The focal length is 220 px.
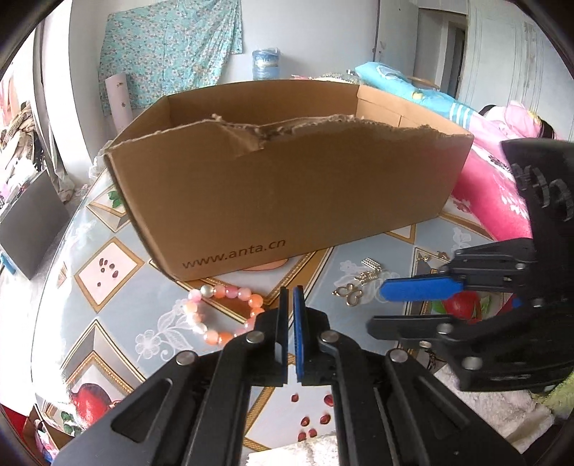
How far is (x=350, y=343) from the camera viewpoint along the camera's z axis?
0.07 metres

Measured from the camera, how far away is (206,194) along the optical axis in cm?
11.0

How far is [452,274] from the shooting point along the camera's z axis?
115mm

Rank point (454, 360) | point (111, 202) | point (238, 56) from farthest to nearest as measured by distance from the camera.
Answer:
1. point (238, 56)
2. point (111, 202)
3. point (454, 360)

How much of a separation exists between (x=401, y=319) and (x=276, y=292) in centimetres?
8.9

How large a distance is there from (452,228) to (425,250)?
0.07m

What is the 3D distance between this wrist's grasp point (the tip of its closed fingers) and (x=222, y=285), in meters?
0.05

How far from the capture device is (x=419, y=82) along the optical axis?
1516 mm

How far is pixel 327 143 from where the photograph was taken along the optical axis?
0.11 m

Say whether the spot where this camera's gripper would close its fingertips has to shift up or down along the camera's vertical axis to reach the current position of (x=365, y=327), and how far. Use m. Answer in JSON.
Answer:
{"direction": "down", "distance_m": 0.025}

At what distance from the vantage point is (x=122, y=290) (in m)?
0.15

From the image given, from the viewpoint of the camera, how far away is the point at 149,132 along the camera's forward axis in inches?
5.63

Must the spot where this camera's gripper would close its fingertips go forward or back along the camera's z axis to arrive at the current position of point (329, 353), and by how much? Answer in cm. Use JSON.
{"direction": "back", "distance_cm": 5.7}

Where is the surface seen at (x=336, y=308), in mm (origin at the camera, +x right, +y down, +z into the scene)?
(34, 48, 149)

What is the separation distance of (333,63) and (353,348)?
2572 millimetres

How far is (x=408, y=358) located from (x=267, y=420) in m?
0.09

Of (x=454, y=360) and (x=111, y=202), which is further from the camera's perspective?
(x=111, y=202)

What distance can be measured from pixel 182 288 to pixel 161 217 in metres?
0.07

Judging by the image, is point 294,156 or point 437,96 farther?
point 437,96

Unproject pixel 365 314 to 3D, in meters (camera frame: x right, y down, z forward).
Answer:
(0.056, 0.052, 0.145)

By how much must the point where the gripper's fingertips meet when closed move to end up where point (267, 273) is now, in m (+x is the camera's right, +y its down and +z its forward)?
(-0.015, -0.010, 0.038)

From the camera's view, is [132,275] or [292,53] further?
[292,53]

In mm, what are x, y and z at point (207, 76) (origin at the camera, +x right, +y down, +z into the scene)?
(-733, -1509, 1497)

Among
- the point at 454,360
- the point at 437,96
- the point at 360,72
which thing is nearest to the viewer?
the point at 454,360

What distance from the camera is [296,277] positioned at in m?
0.17

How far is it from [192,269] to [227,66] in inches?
85.63

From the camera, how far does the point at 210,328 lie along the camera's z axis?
13.5 centimetres
